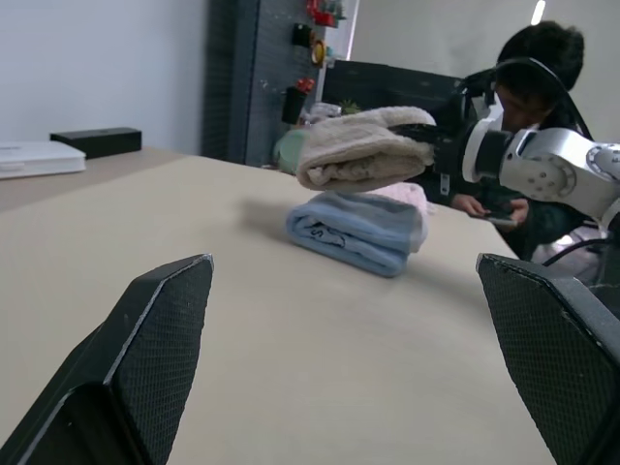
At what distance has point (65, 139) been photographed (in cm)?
58.9

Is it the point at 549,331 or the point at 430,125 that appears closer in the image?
the point at 549,331

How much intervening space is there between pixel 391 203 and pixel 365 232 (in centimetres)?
8.5

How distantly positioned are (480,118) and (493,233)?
0.31 metres

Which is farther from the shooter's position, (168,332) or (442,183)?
(442,183)

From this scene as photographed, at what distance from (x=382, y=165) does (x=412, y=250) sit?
0.10m

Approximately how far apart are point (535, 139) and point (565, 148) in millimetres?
28

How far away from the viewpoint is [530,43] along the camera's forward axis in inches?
33.74

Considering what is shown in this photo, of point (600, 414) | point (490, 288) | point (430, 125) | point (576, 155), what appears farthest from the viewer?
point (430, 125)

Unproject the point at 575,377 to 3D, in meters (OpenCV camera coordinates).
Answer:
(0.046, 0.025, 0.064)

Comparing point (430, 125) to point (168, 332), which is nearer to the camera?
point (168, 332)

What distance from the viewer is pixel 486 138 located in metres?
0.36

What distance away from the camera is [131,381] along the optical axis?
60 mm

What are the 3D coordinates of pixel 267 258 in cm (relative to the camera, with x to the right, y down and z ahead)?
(-4.2, 2.4, 38.8)

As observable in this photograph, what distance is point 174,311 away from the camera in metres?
0.08

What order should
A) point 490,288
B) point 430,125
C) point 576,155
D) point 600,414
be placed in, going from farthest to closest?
1. point 430,125
2. point 576,155
3. point 490,288
4. point 600,414

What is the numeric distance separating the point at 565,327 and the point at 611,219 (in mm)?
337

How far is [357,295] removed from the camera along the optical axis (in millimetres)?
344

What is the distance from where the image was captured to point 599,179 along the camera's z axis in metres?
0.32

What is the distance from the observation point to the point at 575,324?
65 millimetres

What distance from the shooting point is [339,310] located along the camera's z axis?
315 mm

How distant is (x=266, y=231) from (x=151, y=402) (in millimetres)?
392

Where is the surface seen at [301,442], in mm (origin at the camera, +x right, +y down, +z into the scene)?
(-4, 103, 187)
